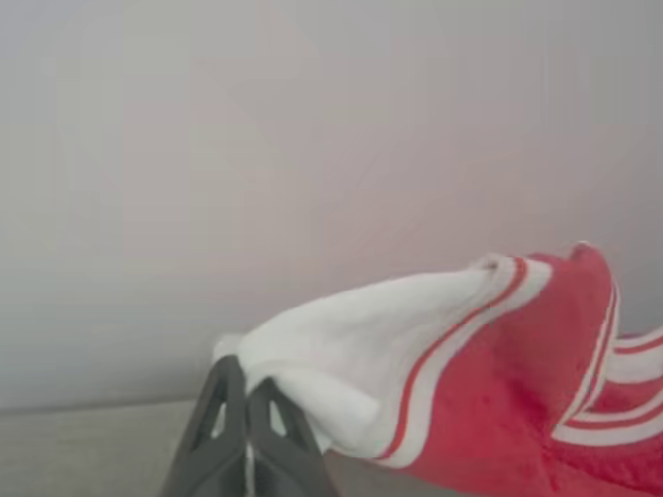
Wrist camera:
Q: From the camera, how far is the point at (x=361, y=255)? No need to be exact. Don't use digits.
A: thirty-eight centimetres
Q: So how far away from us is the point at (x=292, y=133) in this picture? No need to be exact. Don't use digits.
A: thirty-one centimetres
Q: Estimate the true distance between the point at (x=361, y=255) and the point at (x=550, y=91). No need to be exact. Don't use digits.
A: fifteen centimetres
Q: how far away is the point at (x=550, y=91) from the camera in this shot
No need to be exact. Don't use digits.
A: thirty-one centimetres
